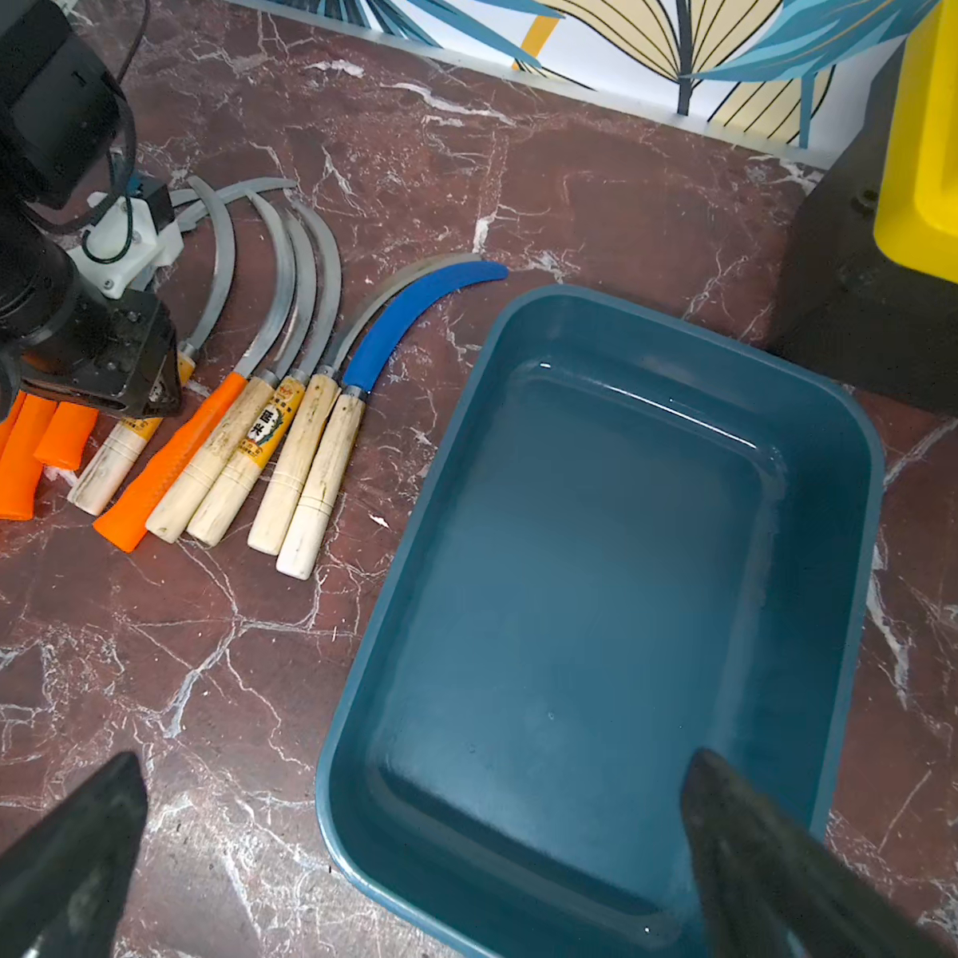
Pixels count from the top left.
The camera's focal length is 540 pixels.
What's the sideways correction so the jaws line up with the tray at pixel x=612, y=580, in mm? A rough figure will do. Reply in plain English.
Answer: I'd say 138 mm to the right.
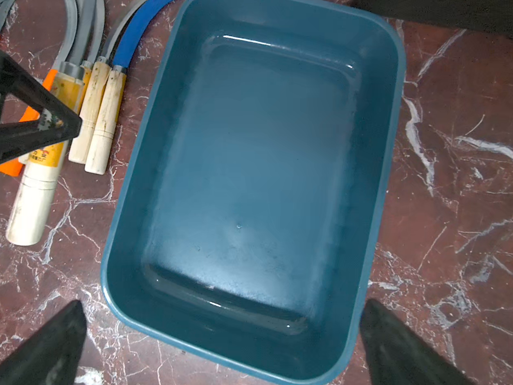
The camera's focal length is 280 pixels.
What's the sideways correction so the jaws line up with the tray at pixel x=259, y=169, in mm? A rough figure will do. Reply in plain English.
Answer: I'd say 46 mm to the right.
